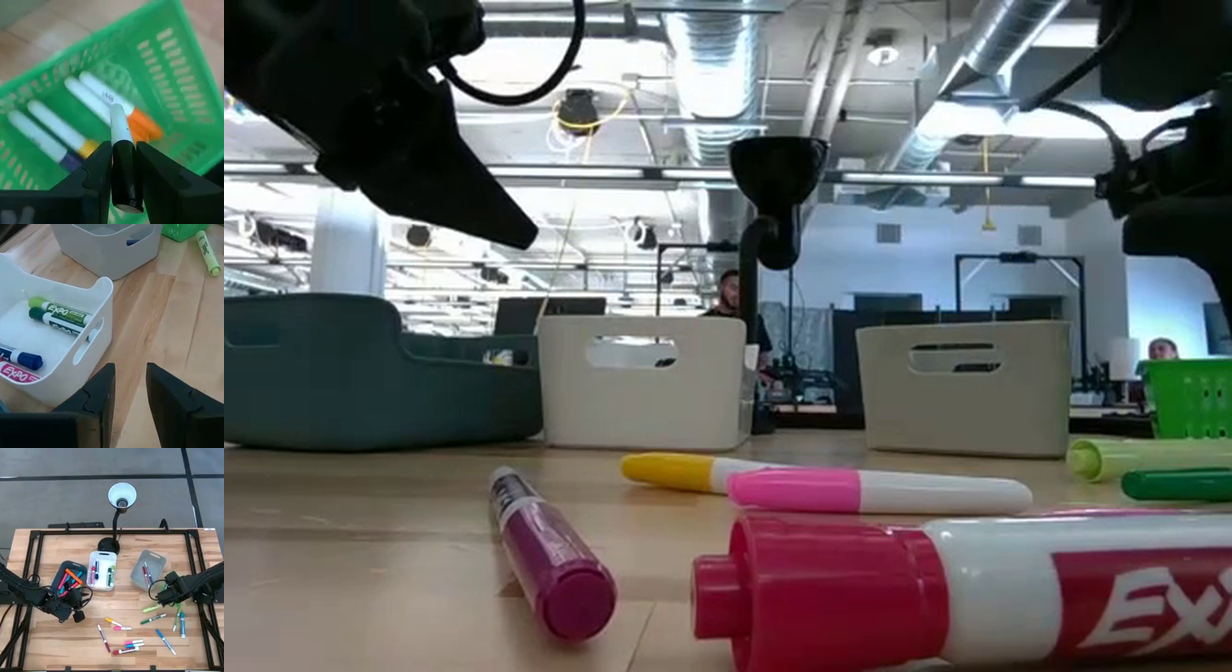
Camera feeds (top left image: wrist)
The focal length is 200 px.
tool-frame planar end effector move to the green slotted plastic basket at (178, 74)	4.3 centimetres right and 3.0 centimetres up
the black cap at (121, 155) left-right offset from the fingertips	0.3 centimetres left
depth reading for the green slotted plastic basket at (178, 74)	14.8 centimetres
